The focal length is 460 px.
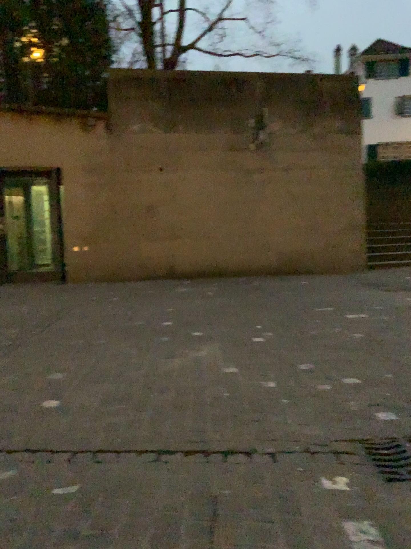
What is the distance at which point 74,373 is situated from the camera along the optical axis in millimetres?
3289

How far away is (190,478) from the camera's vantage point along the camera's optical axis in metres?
1.95

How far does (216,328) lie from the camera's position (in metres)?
4.53

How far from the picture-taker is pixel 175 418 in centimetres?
257

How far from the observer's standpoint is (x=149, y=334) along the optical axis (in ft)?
14.2

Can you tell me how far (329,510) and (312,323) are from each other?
2.95 metres

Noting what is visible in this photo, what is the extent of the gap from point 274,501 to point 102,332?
9.60 ft

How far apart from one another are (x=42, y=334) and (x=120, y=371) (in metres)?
1.36

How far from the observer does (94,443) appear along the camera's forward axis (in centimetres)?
228

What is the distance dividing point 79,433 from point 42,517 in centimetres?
73

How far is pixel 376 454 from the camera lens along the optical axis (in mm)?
2150

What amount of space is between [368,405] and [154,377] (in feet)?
4.66

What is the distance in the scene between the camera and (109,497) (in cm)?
181

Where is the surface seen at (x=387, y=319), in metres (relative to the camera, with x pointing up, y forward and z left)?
(-0.51, 4.61, -1.84)

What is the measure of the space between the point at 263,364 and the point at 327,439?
1168 mm

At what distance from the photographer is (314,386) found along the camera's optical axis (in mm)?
3008

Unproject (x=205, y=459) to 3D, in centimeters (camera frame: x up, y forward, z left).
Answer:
(-88, 212, 0)

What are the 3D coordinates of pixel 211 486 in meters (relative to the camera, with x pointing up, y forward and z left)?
(-0.90, 1.88, -0.03)
